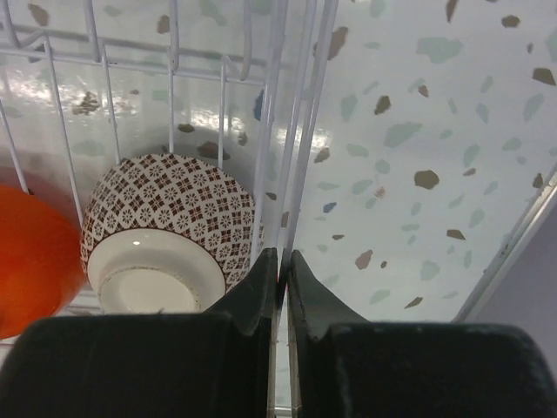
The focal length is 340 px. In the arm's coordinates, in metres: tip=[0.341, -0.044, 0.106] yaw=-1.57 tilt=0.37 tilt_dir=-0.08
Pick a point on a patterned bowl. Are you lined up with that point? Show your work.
Patterned bowl: pixel (167, 230)
Where the gripper would land: (279, 170)
Offset right in the picture ≈ -0.058 m
Offset up in the picture ≈ -0.003 m
Picture right, in the arm's axes = (cos(yaw), sin(yaw)) = (cos(-1.57), sin(-1.57)) = (0.001, -1.000)
Picture up, in the arm's axes = (-sin(yaw), cos(yaw)) = (1.000, 0.001)
Move = offset right × picture right + offset up × picture up = -0.058 × (0.001, -1.000) + (-0.003) × (1.000, 0.001) = (-0.003, 0.058) m
Goal = tip + move = (0.341, -0.044) + (-0.003, 0.058) = (0.338, 0.014) m
Distance to move = √((-0.003)² + 0.058²) = 0.058 m
Lined up (within 0.02 m)? 0.058 ≥ 0.02, so no
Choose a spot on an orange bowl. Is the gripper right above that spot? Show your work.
Orange bowl: pixel (41, 274)
Where the gripper would land: (279, 170)
Offset right in the picture ≈ -0.154 m
Offset up in the picture ≈ -0.052 m
Picture right, in the arm's axes = (cos(yaw), sin(yaw)) = (cos(-1.57), sin(-1.57)) = (0.001, -1.000)
Picture up, in the arm's axes = (-sin(yaw), cos(yaw)) = (1.000, 0.001)
Move = offset right × picture right + offset up × picture up = -0.154 × (0.001, -1.000) + (-0.052) × (1.000, 0.001) = (-0.052, 0.154) m
Goal = tip + move = (0.341, -0.044) + (-0.052, 0.154) = (0.289, 0.110) m
Distance to move = √((-0.052)² + 0.154²) = 0.163 m
Lined up (within 0.02 m)? 0.163 ≥ 0.02, so no
